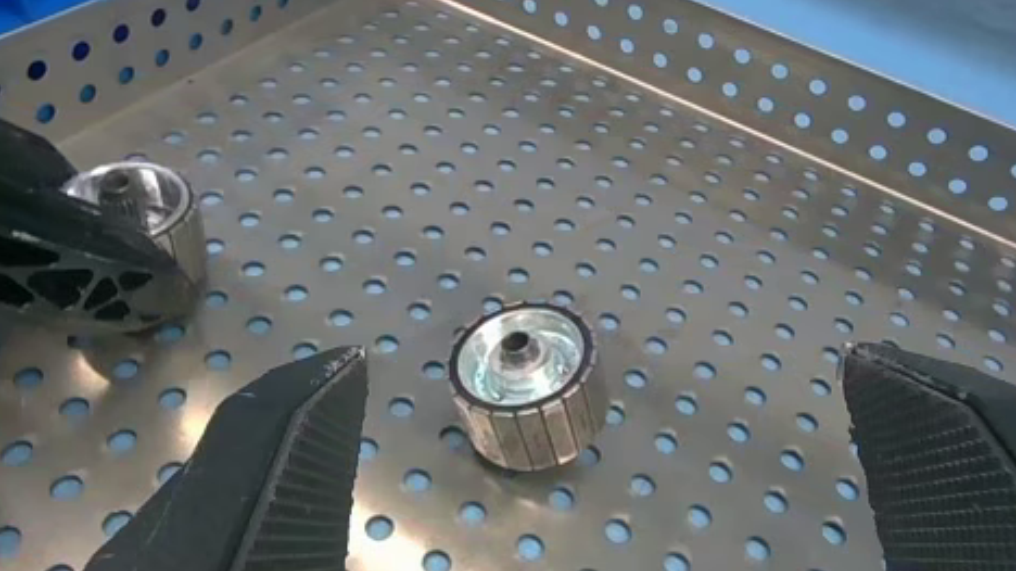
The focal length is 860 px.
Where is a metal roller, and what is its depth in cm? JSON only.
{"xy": [526, 383], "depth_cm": 20.3}
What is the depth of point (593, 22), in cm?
35.9
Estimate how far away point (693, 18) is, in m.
0.34
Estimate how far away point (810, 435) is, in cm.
24.2
